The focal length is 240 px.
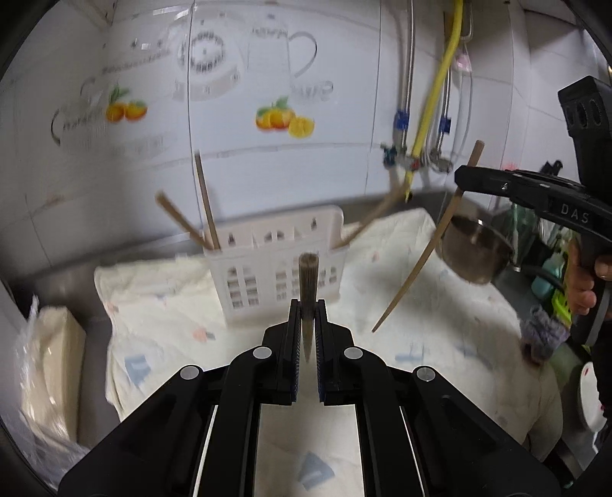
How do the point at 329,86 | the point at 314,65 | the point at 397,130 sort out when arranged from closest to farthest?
1. the point at 314,65
2. the point at 329,86
3. the point at 397,130

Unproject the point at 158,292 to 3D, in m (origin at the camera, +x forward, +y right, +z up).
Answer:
(0.320, -0.241, -0.073)

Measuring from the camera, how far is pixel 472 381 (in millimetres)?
242

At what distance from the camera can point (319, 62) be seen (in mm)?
293

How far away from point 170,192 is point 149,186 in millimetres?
36

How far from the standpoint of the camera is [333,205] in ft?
1.45

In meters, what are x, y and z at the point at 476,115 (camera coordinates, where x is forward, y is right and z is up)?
(0.420, 0.432, 0.340)

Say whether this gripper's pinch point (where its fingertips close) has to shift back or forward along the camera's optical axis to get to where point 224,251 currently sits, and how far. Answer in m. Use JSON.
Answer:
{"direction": "forward", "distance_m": 0.119}

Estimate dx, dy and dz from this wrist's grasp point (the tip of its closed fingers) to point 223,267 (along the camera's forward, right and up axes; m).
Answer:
(0.130, -0.097, 0.012)

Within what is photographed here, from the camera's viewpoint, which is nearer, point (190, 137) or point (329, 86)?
point (190, 137)

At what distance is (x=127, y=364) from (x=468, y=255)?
0.62 m

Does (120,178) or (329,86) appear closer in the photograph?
(120,178)

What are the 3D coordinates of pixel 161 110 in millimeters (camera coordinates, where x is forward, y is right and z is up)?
(235, -201, 186)

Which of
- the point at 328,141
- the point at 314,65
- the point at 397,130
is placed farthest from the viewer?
the point at 397,130

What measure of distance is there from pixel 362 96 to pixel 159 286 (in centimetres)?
47.7

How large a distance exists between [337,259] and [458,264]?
299 mm

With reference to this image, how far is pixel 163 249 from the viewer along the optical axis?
12.36 inches

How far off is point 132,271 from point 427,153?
633mm

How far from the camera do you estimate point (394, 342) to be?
0.32 metres

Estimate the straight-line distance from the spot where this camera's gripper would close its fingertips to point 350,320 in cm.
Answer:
24.5

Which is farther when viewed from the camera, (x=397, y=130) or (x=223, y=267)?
(x=397, y=130)

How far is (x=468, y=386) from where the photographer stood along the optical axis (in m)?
0.24

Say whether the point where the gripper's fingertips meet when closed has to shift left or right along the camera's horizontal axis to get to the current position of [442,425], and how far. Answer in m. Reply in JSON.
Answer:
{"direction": "right", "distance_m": 0.035}

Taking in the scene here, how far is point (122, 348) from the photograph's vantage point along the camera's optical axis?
0.24m

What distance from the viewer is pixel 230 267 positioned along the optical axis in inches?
10.37

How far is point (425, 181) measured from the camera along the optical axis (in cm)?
55.9

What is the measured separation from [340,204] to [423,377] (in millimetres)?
401
